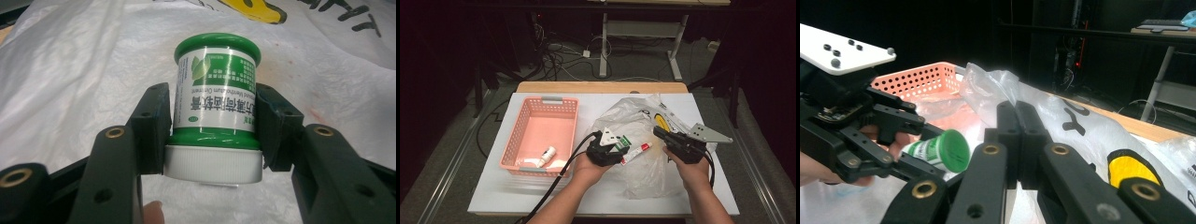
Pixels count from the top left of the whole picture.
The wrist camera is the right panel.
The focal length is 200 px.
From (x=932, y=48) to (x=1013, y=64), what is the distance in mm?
622

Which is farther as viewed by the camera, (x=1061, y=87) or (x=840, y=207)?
(x=1061, y=87)

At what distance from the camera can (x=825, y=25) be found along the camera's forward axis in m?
0.82

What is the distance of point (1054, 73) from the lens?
1874mm

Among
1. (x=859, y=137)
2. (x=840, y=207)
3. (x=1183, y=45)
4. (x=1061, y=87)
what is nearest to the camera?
(x=859, y=137)

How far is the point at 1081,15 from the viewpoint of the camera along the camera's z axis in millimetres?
1802

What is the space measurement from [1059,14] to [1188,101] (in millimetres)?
1071

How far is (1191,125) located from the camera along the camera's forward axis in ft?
4.93

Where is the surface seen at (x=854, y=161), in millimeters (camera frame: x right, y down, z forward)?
(-105, 36, 148)

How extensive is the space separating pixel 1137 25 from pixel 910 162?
1887mm

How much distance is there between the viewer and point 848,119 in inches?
6.65

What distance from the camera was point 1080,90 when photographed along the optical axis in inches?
77.22

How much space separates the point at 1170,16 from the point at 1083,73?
733 millimetres

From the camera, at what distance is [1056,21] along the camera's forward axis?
162.6 cm

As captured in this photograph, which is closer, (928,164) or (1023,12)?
(928,164)

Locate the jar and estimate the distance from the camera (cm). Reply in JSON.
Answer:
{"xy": [941, 150], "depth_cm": 16.4}

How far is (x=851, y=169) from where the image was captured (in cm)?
14.2

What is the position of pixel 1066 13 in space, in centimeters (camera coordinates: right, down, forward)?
(60.9, -86.9, 178.5)
